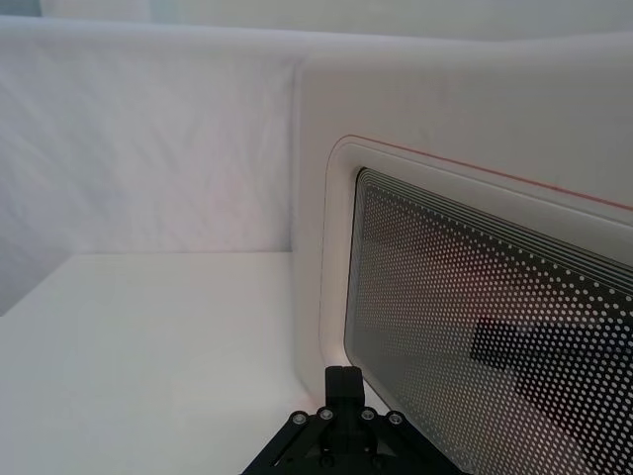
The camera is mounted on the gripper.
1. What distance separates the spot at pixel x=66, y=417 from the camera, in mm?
298 mm
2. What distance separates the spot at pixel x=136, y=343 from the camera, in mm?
381 mm
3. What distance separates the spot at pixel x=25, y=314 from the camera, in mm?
409 mm
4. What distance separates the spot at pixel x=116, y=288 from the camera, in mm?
467 mm
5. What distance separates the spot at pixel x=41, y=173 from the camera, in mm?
498 mm
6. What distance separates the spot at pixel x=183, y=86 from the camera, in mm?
481 mm
